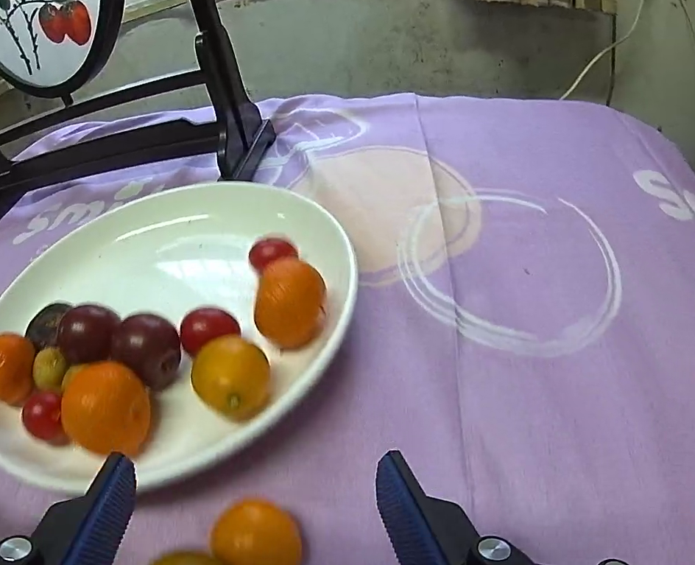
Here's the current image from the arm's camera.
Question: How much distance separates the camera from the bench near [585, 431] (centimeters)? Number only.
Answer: 18.8

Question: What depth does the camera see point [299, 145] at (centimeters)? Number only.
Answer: 43.0

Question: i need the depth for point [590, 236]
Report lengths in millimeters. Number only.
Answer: 283

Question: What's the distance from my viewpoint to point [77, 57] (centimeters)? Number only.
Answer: 32.2

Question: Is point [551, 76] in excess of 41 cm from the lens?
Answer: Yes.

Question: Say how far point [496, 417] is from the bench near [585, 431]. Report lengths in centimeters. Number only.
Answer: 4.7

